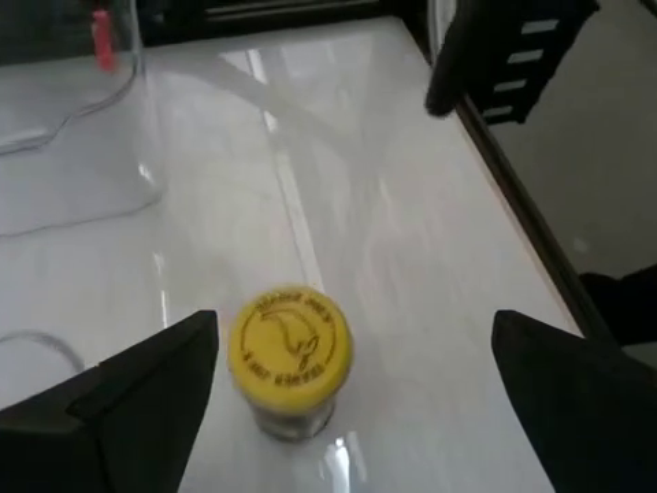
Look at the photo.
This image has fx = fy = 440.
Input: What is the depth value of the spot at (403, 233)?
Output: Somewhere near 32.8 cm.
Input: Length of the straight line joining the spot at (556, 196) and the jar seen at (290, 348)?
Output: roughly 148.4 cm
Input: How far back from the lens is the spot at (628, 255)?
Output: Roughly 133.8 cm.
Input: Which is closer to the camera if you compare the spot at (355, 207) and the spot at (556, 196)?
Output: The spot at (355, 207) is closest.
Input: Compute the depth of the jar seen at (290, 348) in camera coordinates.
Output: Maybe 16.7 cm.
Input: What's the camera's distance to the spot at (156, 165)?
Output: That's 34.4 cm.
